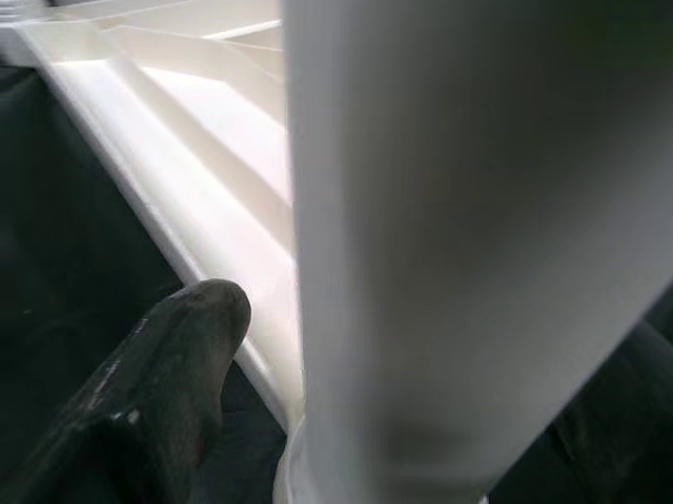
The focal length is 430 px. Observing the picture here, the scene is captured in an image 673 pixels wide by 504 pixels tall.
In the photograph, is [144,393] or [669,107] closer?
[144,393]

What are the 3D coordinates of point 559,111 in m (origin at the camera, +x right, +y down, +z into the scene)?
(0.045, -0.027, 0.085)

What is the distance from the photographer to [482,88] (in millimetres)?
67

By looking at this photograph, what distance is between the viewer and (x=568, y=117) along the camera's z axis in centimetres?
8.7

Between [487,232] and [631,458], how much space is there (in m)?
0.047

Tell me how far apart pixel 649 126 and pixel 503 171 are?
4.3cm

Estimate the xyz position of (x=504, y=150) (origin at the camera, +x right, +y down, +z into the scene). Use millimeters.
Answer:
(28, -16, 72)

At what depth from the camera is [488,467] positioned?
0.070m

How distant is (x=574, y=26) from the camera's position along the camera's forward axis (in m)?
0.067

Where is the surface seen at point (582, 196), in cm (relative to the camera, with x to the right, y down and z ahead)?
(5.0, -1.0, 8.7)

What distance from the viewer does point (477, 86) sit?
0.221 feet

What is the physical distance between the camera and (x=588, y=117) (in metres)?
0.088

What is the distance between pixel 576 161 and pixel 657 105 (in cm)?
2.0

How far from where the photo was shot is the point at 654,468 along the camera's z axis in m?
0.059

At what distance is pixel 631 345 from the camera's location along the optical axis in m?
0.071

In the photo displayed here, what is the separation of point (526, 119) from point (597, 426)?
0.053 metres

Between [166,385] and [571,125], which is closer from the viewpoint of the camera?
[166,385]

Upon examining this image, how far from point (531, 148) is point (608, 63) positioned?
17 mm

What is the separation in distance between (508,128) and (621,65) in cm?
1.8

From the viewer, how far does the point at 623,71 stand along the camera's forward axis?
2.65 inches
